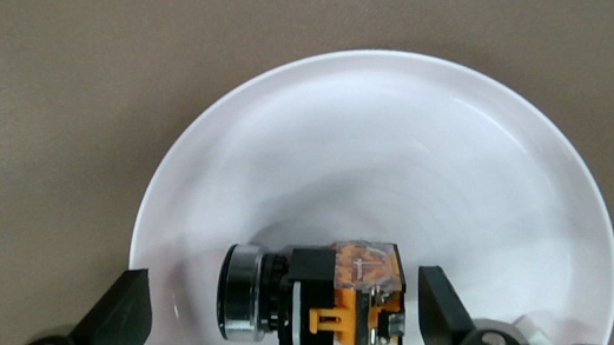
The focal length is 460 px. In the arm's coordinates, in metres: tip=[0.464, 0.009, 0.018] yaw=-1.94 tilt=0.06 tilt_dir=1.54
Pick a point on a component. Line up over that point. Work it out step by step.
Component: pixel (330, 299)
Spot straight below the gripper: (283, 276)
Gap right in the picture ≈ 0.017 m
Gap up in the picture ≈ -0.005 m
Picture right, in the arm's axes = (cos(yaw), sin(yaw)) = (cos(-1.94), sin(-1.94)) = (-0.361, -0.933)
Picture up, in the arm's axes = (-sin(yaw), cos(yaw)) = (0.933, -0.361)
Move = gap right × picture right + gap up × picture up = 0.017 × (-0.361, -0.933) + (-0.005) × (0.933, -0.361) = (-0.011, -0.014) m
New position = tip + move = (0.464, 0.009) + (-0.011, -0.014) = (0.453, -0.005) m
Length of the move = √((-0.011)² + (-0.014)²) = 0.018 m
Lined up before the move (within 0.02 m)? 0.018 < 0.02, so yes
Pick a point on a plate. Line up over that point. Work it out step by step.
Plate: pixel (409, 150)
Spot straight below the gripper: (283, 276)
Gap right in the picture ≈ 0.048 m
Gap up in the picture ≈ 0.041 m
Picture right, in the arm's axes = (cos(yaw), sin(yaw)) = (cos(-1.94), sin(-1.94)) = (-0.361, -0.933)
Picture up, in the arm's axes = (-sin(yaw), cos(yaw)) = (0.933, -0.361)
Move = gap right × picture right + gap up × picture up = 0.048 × (-0.361, -0.933) + 0.041 × (0.933, -0.361) = (0.021, -0.060) m
New position = tip + move = (0.464, 0.009) + (0.021, -0.060) = (0.485, -0.051) m
Length of the move = √(0.021² + (-0.060)²) = 0.064 m
Lined up before the move (within 0.02 m)? 0.064 ≥ 0.02, so no
